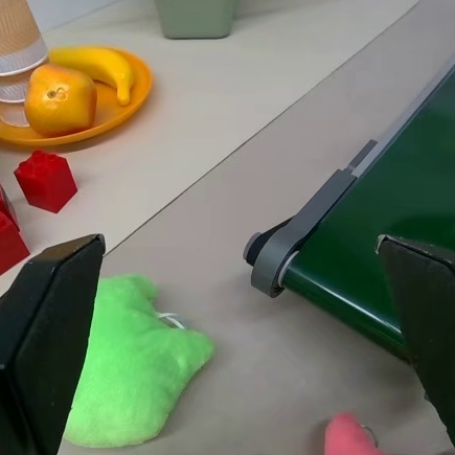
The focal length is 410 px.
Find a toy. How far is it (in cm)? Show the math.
Position in the image: (43, 175)
Edges: (33, 153), (61, 208)
Size in the image = sqrt((61 - 33)**2 + (208 - 153)**2) = 62 px
True size ~ 4.9 cm
Depth = focal length * true size / size in the image = 410 * 4.9 / 62 = 32.4 cm
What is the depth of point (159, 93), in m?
0.459
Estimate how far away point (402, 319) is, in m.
0.093
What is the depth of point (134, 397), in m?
0.197
